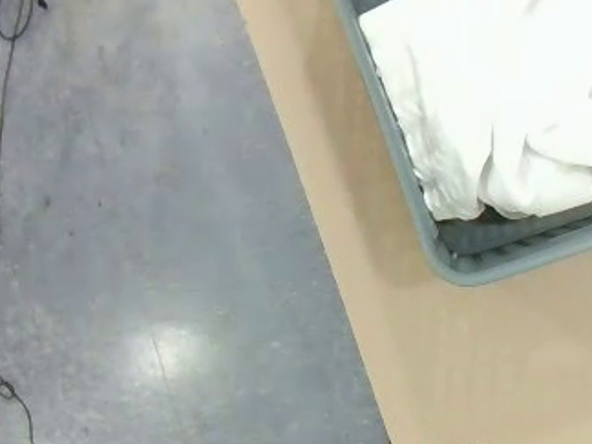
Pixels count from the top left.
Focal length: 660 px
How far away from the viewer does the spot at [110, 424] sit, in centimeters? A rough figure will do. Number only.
147

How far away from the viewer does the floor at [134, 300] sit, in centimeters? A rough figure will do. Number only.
146

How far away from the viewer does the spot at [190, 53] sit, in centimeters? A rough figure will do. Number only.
145

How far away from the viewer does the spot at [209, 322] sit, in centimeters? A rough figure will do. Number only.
142

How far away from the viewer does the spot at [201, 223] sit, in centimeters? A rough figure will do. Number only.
143

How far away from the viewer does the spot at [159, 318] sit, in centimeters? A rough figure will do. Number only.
144

